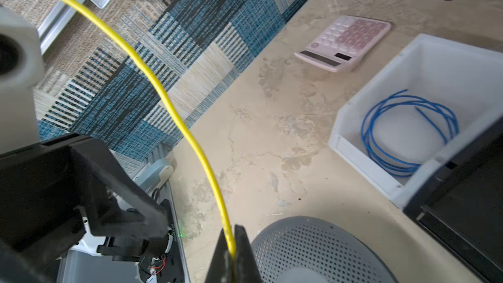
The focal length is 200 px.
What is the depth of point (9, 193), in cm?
10.9
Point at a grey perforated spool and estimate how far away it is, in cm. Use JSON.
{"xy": [306, 253], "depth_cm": 25.2}
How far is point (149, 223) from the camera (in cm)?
11.8
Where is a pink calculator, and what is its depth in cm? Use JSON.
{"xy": [338, 49], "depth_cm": 41.1}
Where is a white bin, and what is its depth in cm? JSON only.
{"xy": [463, 77], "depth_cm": 25.3}
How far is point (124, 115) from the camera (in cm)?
61.9
